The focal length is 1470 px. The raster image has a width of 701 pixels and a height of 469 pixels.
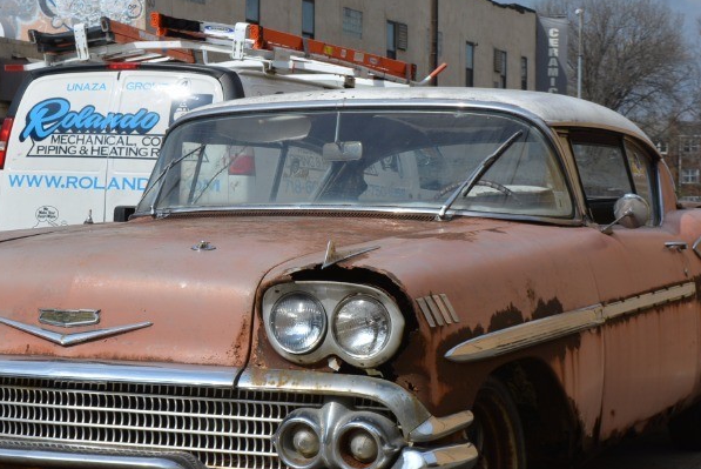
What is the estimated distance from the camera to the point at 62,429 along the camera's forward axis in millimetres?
4210

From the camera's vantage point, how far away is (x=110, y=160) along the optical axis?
10.6m

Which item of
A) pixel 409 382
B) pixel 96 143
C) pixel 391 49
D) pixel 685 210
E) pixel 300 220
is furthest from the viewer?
pixel 391 49

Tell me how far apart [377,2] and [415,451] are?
41.7 m

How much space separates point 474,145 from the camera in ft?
17.8

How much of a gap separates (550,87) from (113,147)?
48351 mm

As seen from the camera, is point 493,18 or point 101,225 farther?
point 493,18

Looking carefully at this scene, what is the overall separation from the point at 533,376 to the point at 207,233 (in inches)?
46.7

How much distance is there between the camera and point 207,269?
4.26 m

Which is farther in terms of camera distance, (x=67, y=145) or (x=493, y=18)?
(x=493, y=18)

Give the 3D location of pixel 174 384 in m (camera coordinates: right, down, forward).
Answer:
(-0.49, 0.42, 4.05)

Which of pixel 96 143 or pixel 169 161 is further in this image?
pixel 96 143

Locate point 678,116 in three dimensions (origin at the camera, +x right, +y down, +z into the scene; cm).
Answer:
(1391, -498, 6314)

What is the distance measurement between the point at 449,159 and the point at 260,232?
90 centimetres

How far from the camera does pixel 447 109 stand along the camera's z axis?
18.2ft

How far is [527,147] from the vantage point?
5456 millimetres

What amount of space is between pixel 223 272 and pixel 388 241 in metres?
0.54

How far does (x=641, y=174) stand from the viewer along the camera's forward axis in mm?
6583

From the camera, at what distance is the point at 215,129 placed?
19.7 ft

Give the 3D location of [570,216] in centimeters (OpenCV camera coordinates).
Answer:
(80, -6, 542)

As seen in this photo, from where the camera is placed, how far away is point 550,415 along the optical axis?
4.95m

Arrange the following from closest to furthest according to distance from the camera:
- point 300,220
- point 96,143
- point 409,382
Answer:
point 409,382 → point 300,220 → point 96,143

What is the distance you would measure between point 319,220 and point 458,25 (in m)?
45.6
